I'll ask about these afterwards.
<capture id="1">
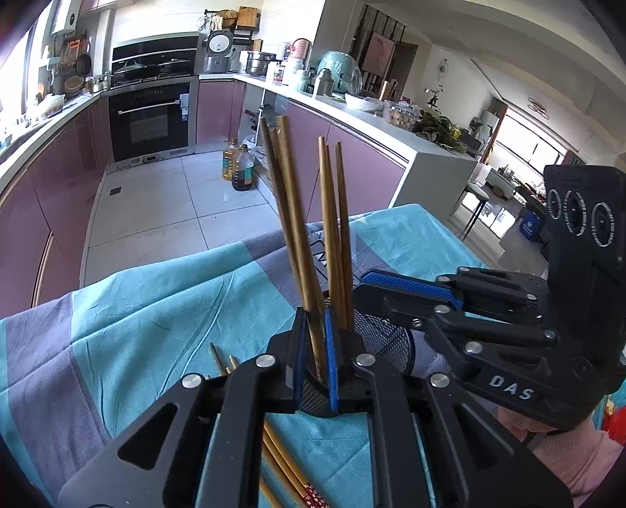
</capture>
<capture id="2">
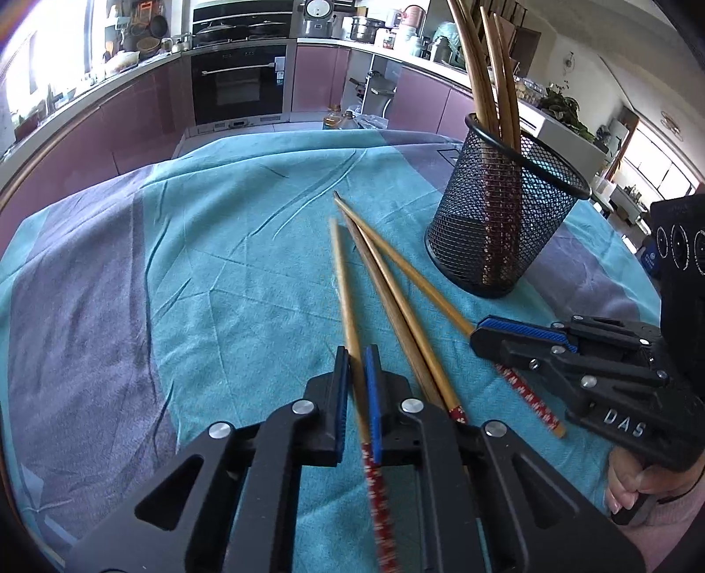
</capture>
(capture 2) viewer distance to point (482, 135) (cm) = 10.8
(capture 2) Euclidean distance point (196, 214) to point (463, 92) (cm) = 95.4
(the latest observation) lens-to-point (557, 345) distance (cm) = 9.8
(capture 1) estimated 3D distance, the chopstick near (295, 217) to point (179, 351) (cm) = 17.7
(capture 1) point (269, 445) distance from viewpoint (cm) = 15.2
